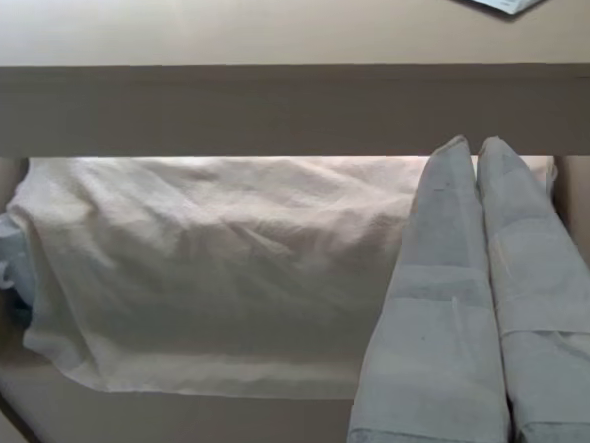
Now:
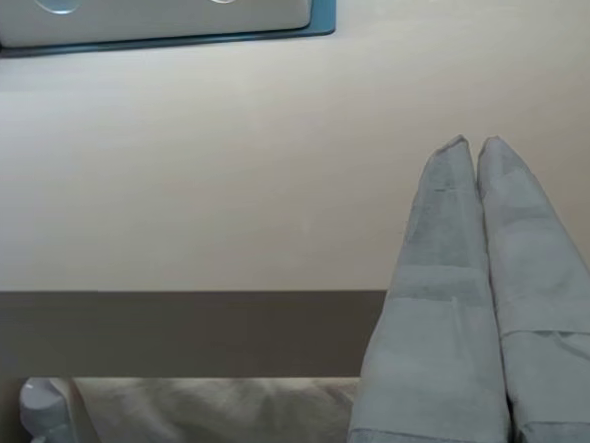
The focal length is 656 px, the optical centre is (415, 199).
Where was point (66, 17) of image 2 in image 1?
out of view
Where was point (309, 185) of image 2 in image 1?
[183, 15]
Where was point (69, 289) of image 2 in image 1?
[8, 66]
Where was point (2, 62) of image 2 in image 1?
out of view
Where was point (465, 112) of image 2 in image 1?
out of view
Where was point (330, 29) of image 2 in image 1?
out of view
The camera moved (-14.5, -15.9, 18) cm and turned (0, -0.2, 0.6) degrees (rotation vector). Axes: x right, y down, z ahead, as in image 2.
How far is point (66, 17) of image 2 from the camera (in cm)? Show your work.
Match in image 1: out of view, so can't triangulate
Estimated depth: about 55.3 cm
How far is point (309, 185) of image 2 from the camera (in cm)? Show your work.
Match in image 1: (183, 15)
Lens distortion: small
Corrected for the turn = (183, 15) rotated by (0, 0.2, -0.6) degrees = (184, 18)
Shift in y = 18 - 185 = -167 px
Pixels from centre = 18 - 199 = -181 px
Depth = (focal length * move down - pixels from centre * move ahead) / shift = (656 * (-15.9) - (-181) * 18) / (-167) = (-10430.4 - (-3258)) / (-167) = -7172.4 / (-167) = 42.9 cm
